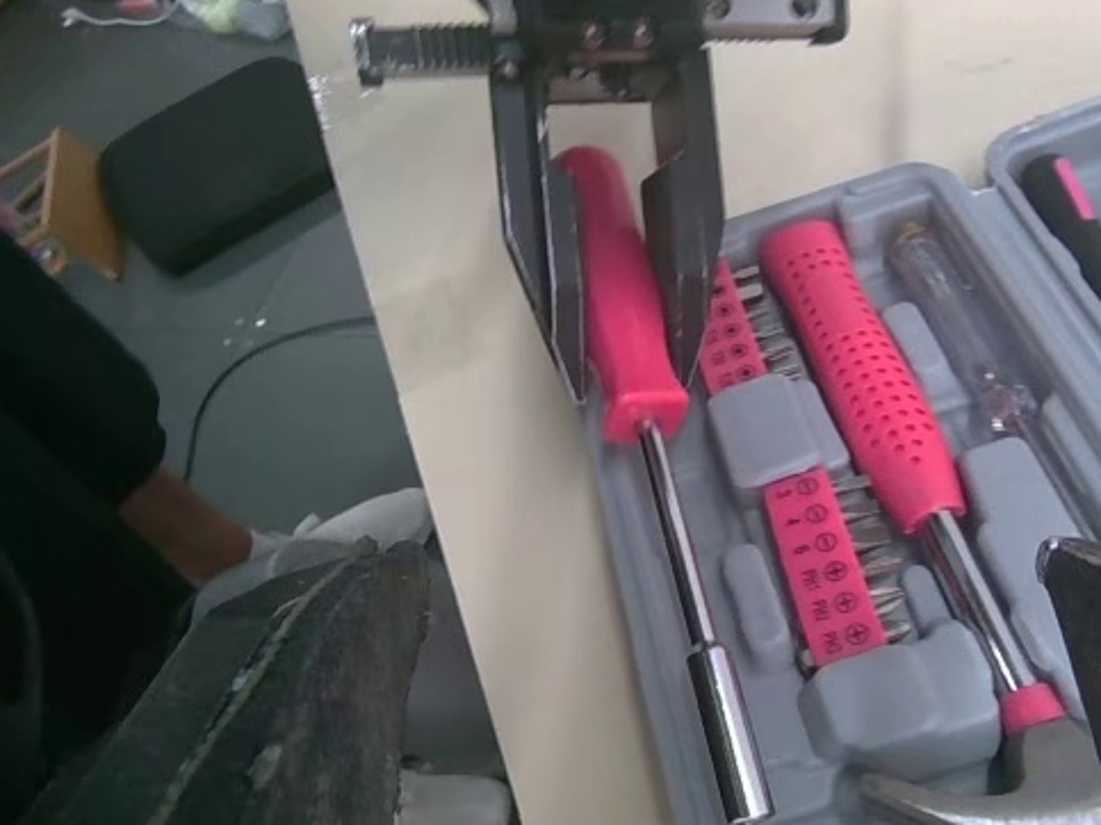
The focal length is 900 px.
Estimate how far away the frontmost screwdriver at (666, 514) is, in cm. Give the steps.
Actual size ≈ 16.1 cm
Edges: (591, 149), (730, 821)
Size in pixels = √((730 - 591)² + (821 - 149)²) = 686 px
Distance = focal length × actual size / size in pixels = 900 × 16.1 / 686 = 21.1 cm
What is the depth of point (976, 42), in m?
0.314
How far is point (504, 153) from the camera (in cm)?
19.2
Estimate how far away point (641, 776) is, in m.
0.203
